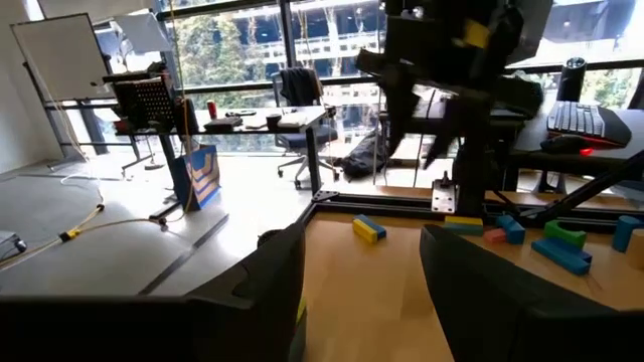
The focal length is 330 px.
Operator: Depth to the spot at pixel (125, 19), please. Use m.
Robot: about 3.40 m
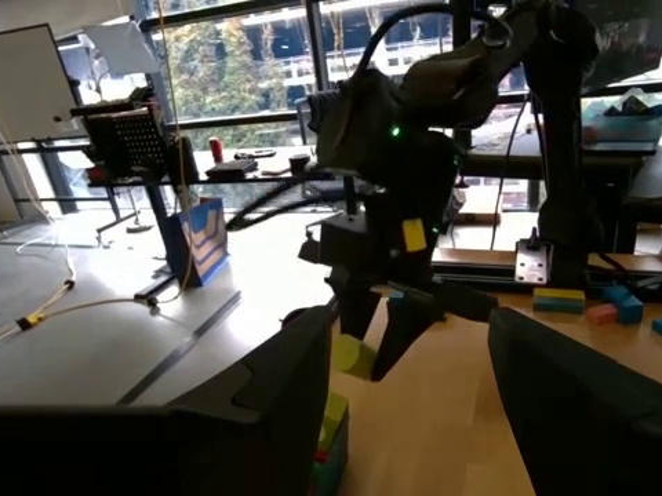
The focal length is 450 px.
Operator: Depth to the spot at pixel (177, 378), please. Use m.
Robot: about 2.12 m
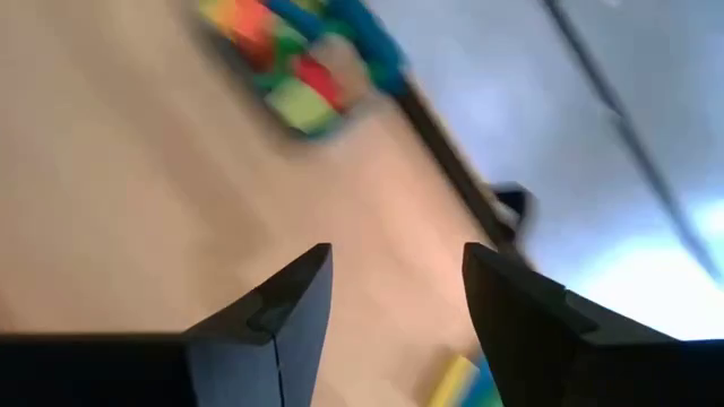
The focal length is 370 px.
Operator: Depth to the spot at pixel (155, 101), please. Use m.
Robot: about 0.35 m
